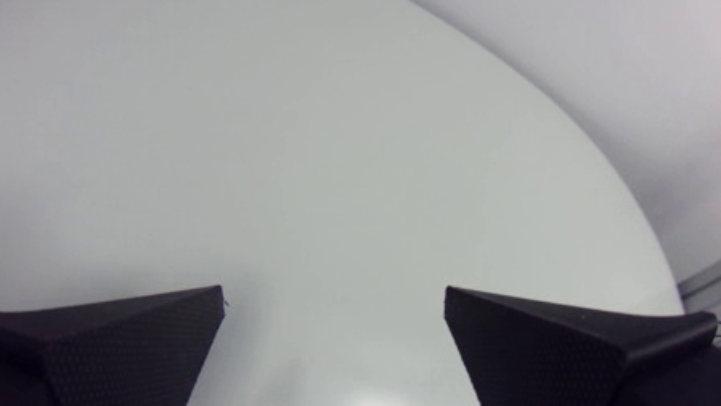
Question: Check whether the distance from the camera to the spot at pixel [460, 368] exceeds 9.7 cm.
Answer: Yes.

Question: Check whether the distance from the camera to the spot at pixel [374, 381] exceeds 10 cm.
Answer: Yes.

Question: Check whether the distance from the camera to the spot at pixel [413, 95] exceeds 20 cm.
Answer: Yes.

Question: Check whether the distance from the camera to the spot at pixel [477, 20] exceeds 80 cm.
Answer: No.

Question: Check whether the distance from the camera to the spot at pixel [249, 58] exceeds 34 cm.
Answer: No.

